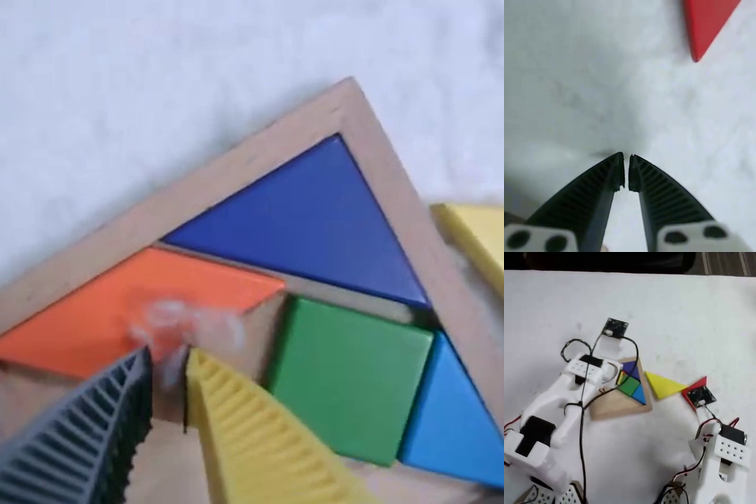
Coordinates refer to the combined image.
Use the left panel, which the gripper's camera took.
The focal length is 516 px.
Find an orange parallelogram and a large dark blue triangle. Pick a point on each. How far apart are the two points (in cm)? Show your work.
Orange parallelogram: at (102, 315), depth: about 12.4 cm
Large dark blue triangle: at (307, 223), depth: about 12.0 cm
Offset in the image plane: about 5.3 cm
Depth offset = 12.4 - 12.0 = 0.4 cm
Distance = sqrt(offset in the image plane^2 + depth offset^2) = sqrt(5.3^2 + 0.4^2) = 5.3 cm
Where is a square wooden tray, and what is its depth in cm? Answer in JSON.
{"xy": [136, 235], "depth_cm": 12.2}
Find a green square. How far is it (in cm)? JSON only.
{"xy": [347, 379], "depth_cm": 12.4}
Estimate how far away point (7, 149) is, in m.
0.129
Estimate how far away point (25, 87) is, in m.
0.127
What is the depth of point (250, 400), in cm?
10.8
